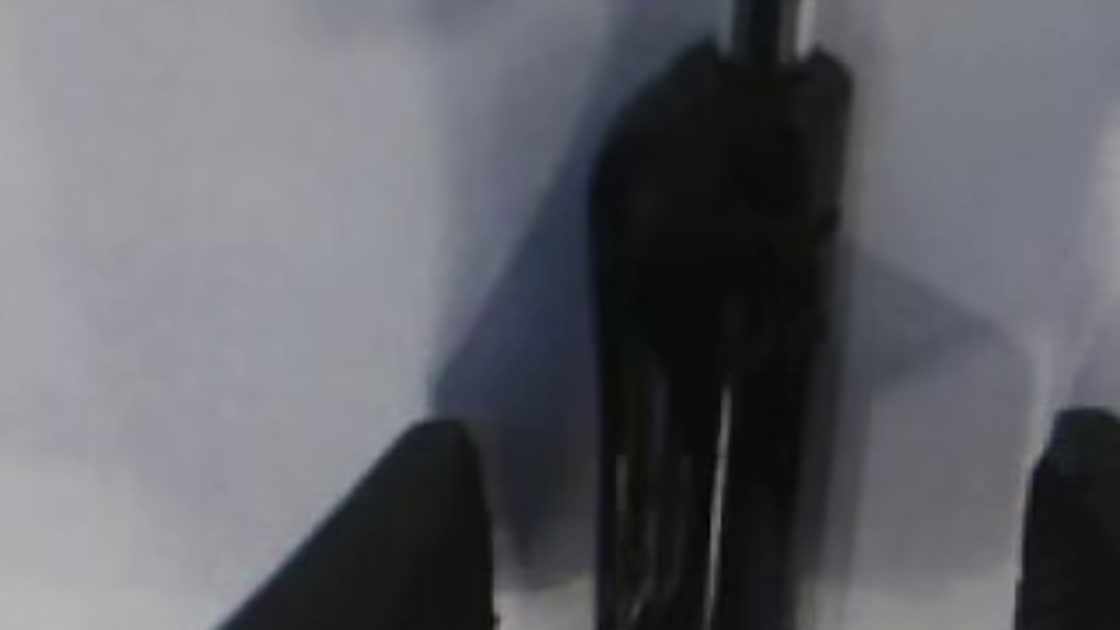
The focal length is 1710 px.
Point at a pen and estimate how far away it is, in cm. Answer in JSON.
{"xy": [715, 183], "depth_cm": 10.2}
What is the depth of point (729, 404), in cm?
10.8
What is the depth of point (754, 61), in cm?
10.2
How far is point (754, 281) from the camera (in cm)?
10.4
